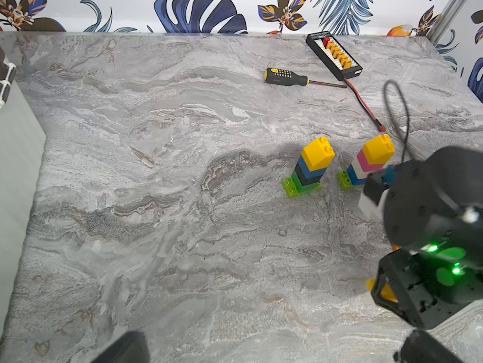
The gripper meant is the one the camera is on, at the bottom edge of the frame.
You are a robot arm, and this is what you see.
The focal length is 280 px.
From the tips of the fingers, how far forward along the approach axis is the yellow brick @ <317, 152>, in centimetres? Digits only.
31.2
The yellow brick @ <317, 152>, left of the hand or right of it?
right
